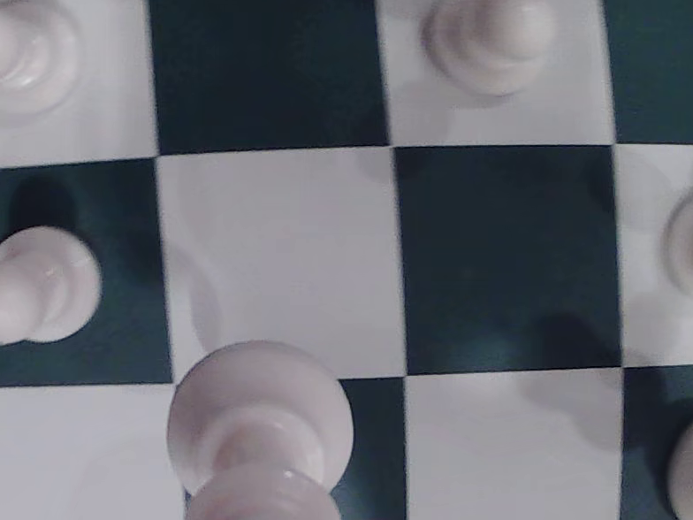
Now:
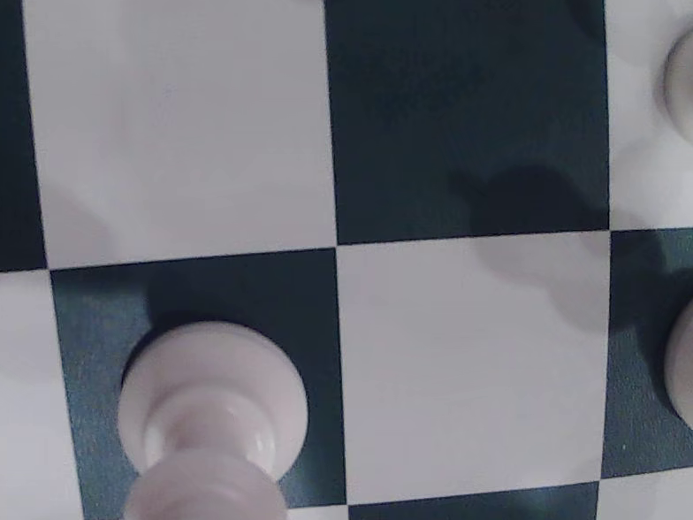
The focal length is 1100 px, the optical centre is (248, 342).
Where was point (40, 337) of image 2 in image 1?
[158, 439]
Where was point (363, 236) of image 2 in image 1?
[426, 368]
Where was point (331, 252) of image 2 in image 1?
[400, 381]
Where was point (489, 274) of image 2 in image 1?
[521, 402]
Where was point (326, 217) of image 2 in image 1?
[397, 352]
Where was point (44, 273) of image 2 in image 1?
[170, 387]
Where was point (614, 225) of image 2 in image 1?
[626, 363]
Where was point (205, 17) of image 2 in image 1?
[304, 188]
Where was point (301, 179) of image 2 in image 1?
[375, 322]
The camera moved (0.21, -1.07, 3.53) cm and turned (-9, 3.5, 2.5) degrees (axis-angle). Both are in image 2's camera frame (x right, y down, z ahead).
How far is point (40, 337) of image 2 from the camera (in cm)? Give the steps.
In image 1: (158, 439)
Lens distortion: small
Corrected for the turn = (158, 439) rotated by (9, -3.5, -2.5) degrees = (91, 271)
Disparity in y = 271 - 337 = -66 px
Pixels from centre = 271 - 342 = -71 px
Depth = (focal length * move down - pixels from centre * move ahead) / disparity = (1100 * (-1.07) - (-71) * 3.53) / (-66) = (-1177 - (-250.63)) / (-66) = -926.37 / (-66) = 14.0 cm
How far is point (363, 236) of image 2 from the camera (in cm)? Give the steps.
In image 1: (426, 368)
Lens distortion: small
Corrected for the turn = (426, 368) rotated by (9, -3.5, -2.5) degrees = (356, 188)
Disparity in y = 188 - 236 = -48 px
Pixels from centre = 188 - 342 = -154 px
Depth = (focal length * move down - pixels from centre * move ahead) / disparity = (1100 * (-1.07) - (-154) * 3.53) / (-48) = (-1177 - (-543.62)) / (-48) = -633.38 / (-48) = 13.2 cm
